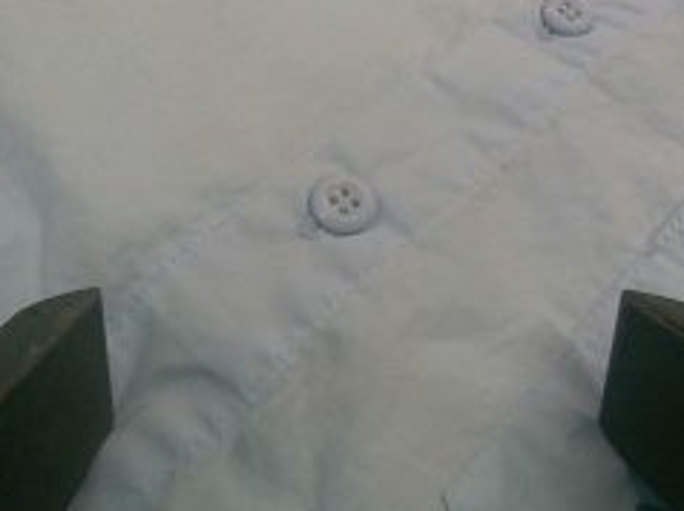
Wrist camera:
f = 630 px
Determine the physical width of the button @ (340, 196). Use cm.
1.2 cm

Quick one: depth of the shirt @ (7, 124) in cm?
12.7 cm

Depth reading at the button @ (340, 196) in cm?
11.8 cm

